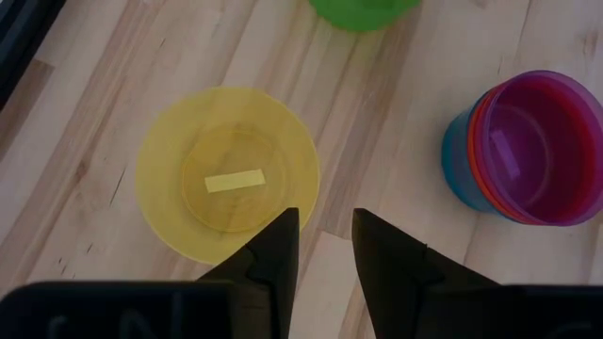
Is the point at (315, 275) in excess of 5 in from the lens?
yes

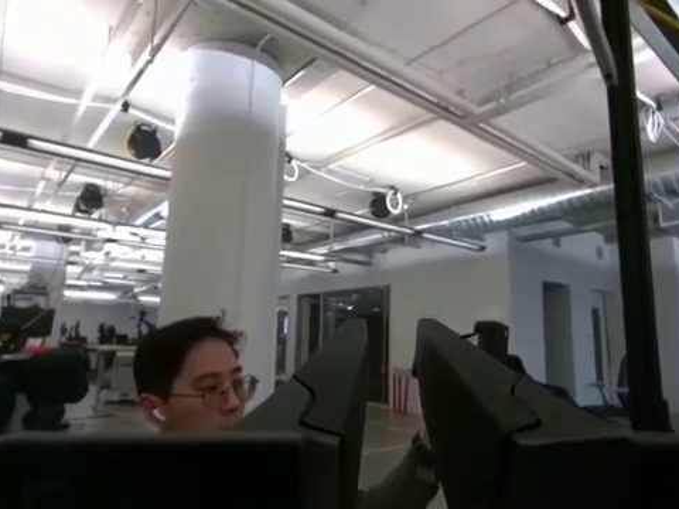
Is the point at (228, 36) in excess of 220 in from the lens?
no

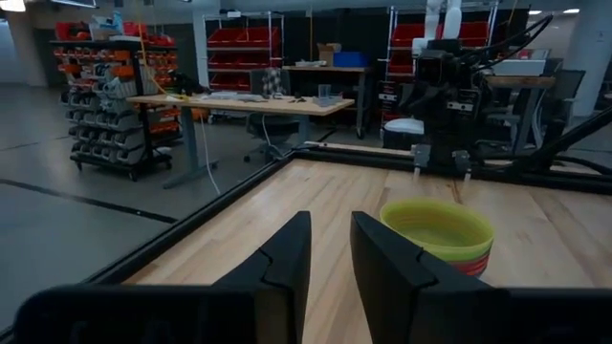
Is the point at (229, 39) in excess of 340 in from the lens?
no

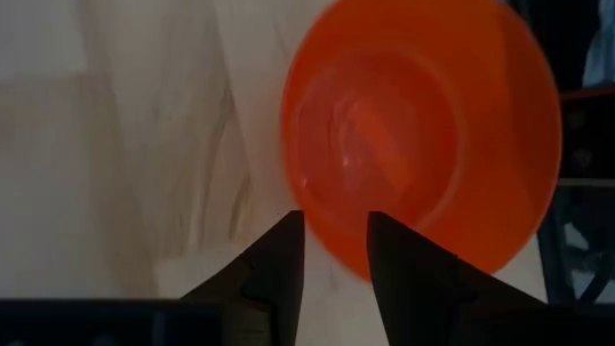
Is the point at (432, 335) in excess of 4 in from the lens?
no

